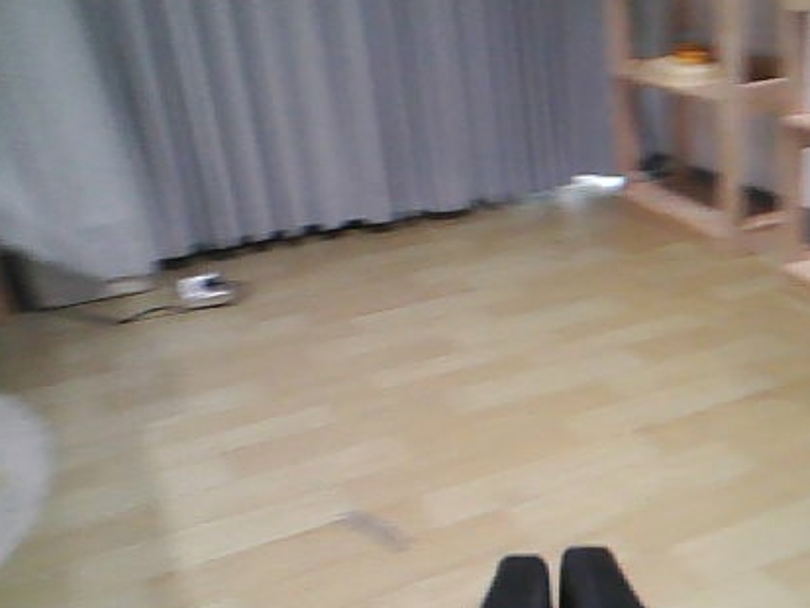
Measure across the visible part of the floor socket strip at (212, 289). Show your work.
Physical span ≈ 16.4 cm
Edge pixels: (177, 294), (235, 287)
Span in the image = √((235 − 177)² + (294 − 287)²) = 58 px
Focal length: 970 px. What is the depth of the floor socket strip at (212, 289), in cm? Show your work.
Distance = focal length × physical span ÷ span in the image = 970 × 16.4 ÷ 58 = 274.3 cm
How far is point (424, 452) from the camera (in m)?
1.865
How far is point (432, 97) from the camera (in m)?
3.239
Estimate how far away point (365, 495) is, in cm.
174.4
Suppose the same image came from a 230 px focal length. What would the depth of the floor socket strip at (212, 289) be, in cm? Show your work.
Distance = focal length × physical span ÷ span in the image = 230 × 16.4 ÷ 58 = 65.0 cm
